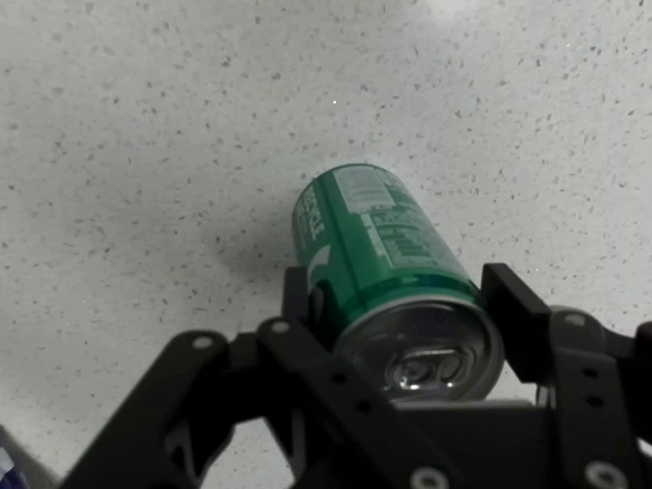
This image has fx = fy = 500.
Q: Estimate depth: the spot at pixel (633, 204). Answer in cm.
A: 25.6cm
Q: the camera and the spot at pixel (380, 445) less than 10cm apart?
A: yes
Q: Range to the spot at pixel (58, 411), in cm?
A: 26.8cm
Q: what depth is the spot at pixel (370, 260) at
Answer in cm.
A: 15.1cm
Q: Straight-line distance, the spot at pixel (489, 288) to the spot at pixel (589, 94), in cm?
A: 12.1cm
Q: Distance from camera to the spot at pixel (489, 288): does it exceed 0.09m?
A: yes
